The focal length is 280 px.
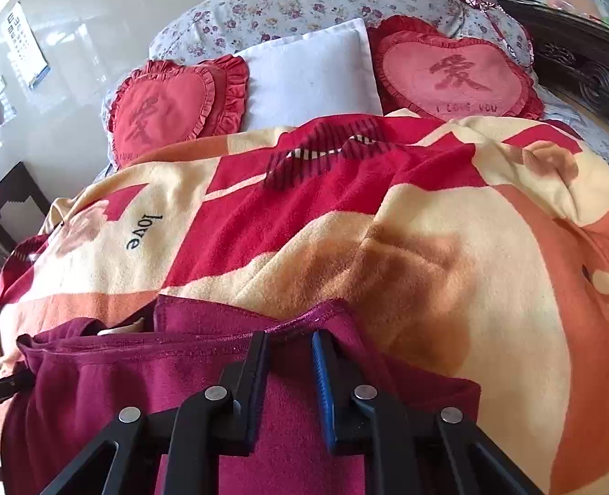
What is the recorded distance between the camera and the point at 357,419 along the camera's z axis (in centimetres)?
6.6

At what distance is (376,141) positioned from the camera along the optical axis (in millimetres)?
275

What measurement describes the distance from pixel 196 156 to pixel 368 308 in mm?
333

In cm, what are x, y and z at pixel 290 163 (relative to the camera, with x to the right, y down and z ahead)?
(-1.3, -8.0, 26.1)

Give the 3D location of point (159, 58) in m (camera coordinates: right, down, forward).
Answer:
(-0.388, -0.532, 0.579)

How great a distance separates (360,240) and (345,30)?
598mm

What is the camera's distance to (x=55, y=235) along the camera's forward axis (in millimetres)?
321

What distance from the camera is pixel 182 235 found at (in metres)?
0.249

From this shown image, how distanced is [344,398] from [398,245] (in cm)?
10.3

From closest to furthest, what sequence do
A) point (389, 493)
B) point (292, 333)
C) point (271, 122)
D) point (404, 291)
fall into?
point (389, 493)
point (292, 333)
point (404, 291)
point (271, 122)

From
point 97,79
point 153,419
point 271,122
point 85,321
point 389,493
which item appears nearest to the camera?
point 389,493

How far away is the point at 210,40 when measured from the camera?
1.807ft

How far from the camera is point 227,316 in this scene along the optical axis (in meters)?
0.138

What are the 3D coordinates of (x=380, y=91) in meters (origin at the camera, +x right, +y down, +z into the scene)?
(0.173, -0.352, 0.554)

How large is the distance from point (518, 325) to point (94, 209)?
44.5cm

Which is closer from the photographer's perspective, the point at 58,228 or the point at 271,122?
the point at 58,228

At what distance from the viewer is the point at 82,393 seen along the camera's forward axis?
0.114 m

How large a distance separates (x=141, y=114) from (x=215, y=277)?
1.928 ft

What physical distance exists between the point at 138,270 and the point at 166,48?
2.308 feet

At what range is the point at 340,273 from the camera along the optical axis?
0.492ft

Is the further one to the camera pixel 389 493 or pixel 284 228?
pixel 284 228

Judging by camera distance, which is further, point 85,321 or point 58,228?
point 58,228

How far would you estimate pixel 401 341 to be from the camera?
0.124 metres
